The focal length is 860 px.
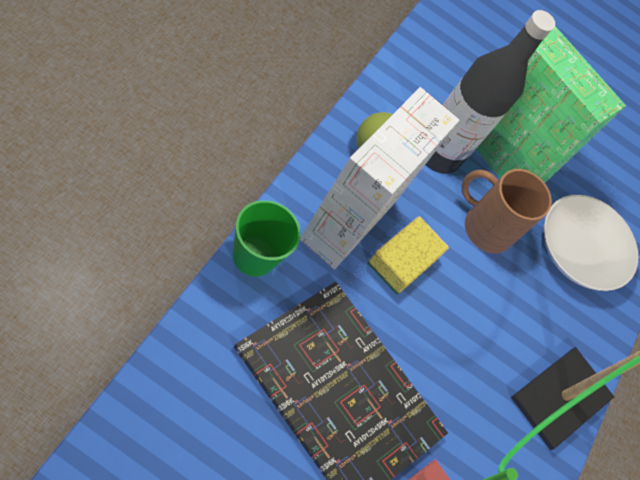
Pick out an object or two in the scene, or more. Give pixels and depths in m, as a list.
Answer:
- mug (495, 215): 1.157 m
- bottle (488, 93): 1.097 m

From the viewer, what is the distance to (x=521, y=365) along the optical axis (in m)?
1.157

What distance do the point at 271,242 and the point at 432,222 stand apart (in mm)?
248

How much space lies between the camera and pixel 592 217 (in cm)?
129.0

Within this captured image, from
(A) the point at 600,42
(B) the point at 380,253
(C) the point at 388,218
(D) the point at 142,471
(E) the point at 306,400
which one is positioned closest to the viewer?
(D) the point at 142,471

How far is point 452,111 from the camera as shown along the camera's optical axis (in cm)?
116.1

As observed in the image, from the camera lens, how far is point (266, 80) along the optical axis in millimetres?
2274

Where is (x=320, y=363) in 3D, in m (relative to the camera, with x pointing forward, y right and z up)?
(1.058, 0.001, -0.153)

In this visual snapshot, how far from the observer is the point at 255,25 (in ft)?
7.693

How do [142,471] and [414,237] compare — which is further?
[414,237]

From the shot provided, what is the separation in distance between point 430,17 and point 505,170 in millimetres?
303

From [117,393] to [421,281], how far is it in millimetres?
432

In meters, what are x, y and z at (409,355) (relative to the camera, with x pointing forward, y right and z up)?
(1.113, 0.116, -0.150)

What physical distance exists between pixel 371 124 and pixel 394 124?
7.32 inches

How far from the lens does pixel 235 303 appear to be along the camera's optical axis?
3.518ft

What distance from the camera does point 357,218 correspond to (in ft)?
3.370

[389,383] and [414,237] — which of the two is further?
[414,237]

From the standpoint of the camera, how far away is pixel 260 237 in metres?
1.115
